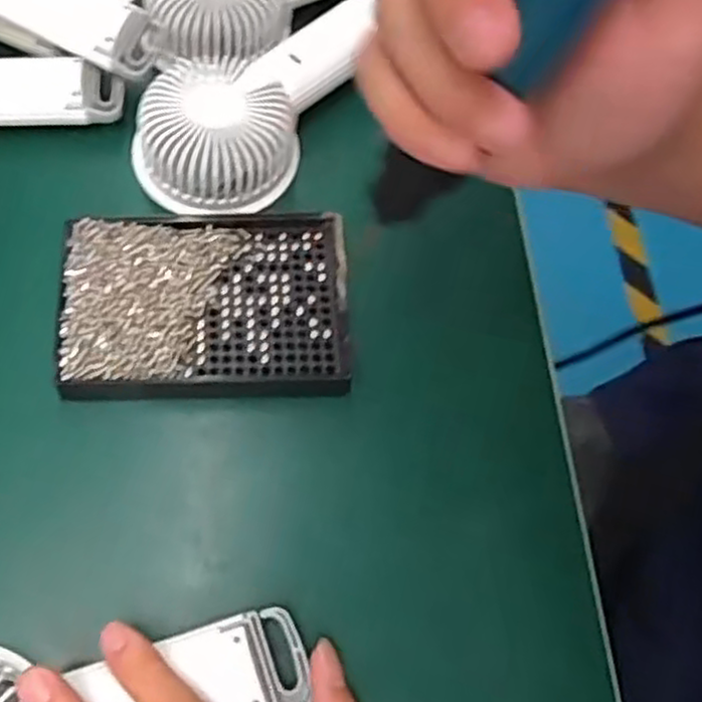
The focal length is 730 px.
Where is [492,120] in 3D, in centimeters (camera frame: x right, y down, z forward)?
(3.5, -6.2, 20.1)

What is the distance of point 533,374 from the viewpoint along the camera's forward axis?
38.1 cm

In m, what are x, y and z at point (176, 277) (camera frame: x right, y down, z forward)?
(-0.088, -0.037, 0.345)

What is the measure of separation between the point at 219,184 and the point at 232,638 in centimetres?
21.5

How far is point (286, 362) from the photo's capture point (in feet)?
1.13

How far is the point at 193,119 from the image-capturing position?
0.35 meters

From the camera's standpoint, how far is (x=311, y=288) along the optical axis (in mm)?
361

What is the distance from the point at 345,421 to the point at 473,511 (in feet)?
0.23

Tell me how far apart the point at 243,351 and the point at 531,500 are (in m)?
0.15

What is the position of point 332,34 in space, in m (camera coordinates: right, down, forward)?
(-0.014, -0.178, 0.401)

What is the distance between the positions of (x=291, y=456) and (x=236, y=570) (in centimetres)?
6.0

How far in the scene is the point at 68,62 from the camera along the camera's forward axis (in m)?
0.37

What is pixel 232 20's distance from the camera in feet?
1.30

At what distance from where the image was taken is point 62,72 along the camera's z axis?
368mm

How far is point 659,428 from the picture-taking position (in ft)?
1.51

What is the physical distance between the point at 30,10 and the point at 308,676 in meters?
0.35

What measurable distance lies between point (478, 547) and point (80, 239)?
23.5 centimetres

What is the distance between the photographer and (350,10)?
410 mm
